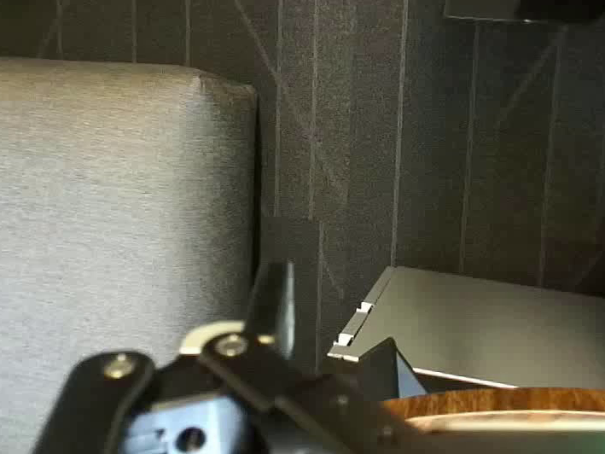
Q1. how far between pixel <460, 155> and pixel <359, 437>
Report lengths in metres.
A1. I'd say 1.39 m.

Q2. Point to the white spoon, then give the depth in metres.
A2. I can't see the white spoon here.

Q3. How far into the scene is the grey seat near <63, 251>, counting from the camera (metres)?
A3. It's 1.18 m away.

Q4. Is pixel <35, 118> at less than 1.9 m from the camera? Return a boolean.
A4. True

